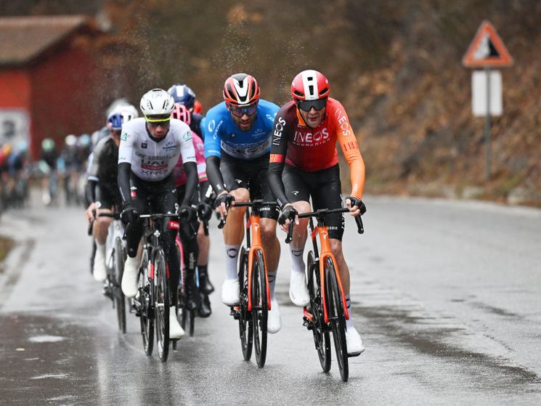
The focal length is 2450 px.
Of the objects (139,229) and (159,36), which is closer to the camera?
(139,229)

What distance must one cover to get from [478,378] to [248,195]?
11.7 feet

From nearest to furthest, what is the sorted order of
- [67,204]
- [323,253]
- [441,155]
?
[323,253] → [441,155] → [67,204]

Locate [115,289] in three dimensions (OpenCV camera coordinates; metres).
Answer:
(-1.41, 0.79, 22.27)

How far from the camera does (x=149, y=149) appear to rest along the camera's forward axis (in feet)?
64.0

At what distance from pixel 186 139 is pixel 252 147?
783 mm

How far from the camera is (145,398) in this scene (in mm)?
14885

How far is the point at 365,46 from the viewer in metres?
72.2

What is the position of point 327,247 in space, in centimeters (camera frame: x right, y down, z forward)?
(37, 29, 1599)

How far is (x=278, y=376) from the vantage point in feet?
52.7

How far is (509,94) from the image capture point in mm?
54738

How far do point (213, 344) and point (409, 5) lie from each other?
50645mm

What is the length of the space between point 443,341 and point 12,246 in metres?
25.1

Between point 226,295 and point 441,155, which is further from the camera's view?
point 441,155

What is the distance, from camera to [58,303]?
26130 millimetres

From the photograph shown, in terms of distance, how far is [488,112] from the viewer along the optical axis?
47.8 m

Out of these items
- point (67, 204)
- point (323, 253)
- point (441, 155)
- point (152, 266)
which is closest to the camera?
point (323, 253)

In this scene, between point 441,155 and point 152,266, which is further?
point 441,155

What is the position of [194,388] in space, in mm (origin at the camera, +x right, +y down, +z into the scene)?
(-478, 1173, 15493)

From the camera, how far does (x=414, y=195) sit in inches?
2169

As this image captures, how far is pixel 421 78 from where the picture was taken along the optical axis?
6674 centimetres

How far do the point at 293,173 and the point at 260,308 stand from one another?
1164 mm

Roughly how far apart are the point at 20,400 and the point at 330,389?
1.91 meters
